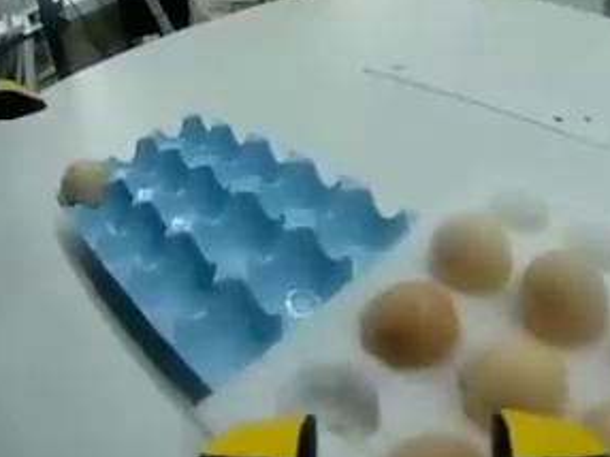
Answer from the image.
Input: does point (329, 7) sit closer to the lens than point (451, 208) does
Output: No
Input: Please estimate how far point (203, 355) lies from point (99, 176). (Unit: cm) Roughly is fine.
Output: Approximately 17 centimeters.
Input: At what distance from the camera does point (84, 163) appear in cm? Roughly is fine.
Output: Maybe 30 centimeters.
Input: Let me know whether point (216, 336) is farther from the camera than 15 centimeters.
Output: Yes
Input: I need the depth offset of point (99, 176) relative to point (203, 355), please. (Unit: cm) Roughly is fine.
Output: Around 10 centimeters deeper.
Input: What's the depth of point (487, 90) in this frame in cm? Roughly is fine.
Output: Depth: 43 centimeters.
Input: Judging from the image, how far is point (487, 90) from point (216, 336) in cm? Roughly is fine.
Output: Close to 38 centimeters.
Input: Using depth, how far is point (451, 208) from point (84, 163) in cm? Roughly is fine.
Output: The distance is about 26 centimeters.
